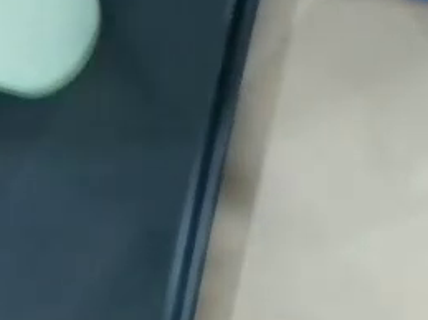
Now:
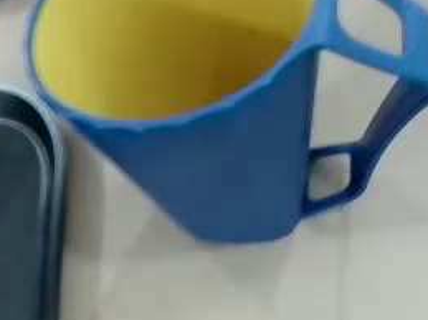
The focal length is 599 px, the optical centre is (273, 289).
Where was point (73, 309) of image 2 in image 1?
[265, 32]
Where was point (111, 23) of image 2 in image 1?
out of view
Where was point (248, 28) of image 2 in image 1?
out of view
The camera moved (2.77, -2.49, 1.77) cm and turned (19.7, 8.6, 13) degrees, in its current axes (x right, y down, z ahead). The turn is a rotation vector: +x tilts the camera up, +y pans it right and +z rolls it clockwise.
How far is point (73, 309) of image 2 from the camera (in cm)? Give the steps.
Same point in image 1: (265, 32)
Lens distortion: too large to triangulate
Estimated depth ≈ 24.5 cm
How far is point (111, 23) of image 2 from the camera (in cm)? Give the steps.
Same point in image 1: out of view, so can't triangulate
Estimated depth ≈ 17.1 cm
